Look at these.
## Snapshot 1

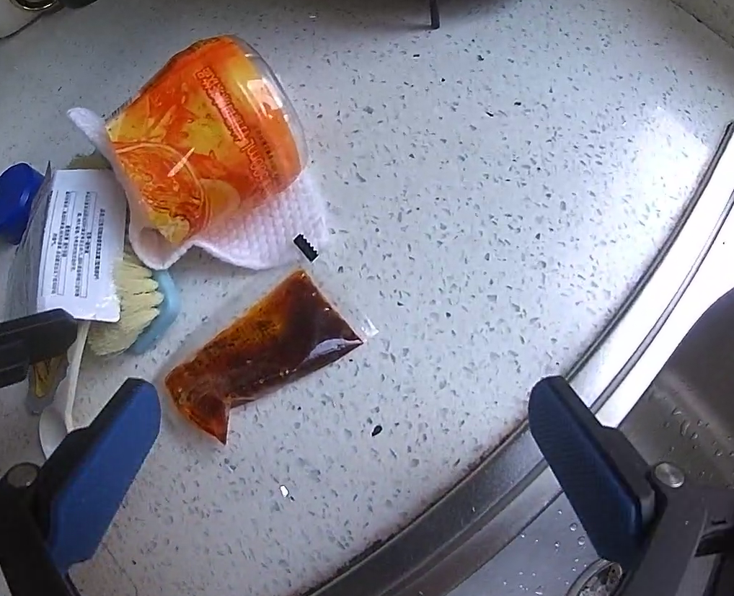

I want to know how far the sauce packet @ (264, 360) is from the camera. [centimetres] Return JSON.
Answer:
{"value_cm": 14.7}
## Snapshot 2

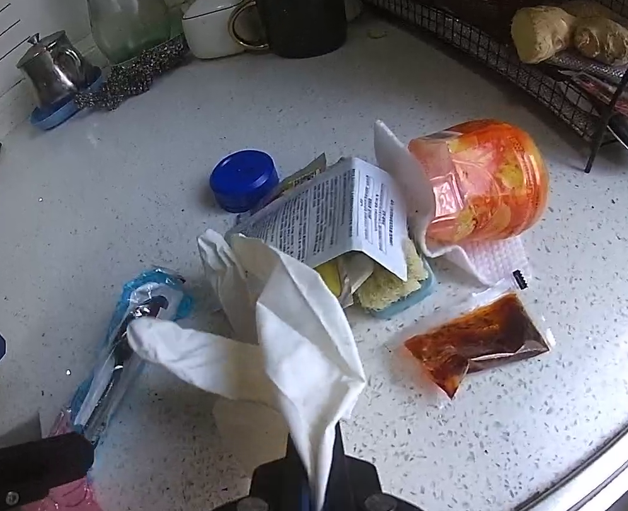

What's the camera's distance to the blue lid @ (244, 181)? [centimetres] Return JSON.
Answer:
{"value_cm": 24.0}
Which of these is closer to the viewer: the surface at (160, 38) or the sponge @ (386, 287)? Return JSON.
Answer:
{"value": "sponge @ (386, 287)"}
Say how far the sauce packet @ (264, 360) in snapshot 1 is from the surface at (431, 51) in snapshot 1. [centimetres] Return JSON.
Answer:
{"value_cm": 15.7}
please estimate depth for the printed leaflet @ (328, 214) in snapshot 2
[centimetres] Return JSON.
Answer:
{"value_cm": 17.7}
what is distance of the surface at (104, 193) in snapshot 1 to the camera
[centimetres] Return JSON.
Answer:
{"value_cm": 14.1}
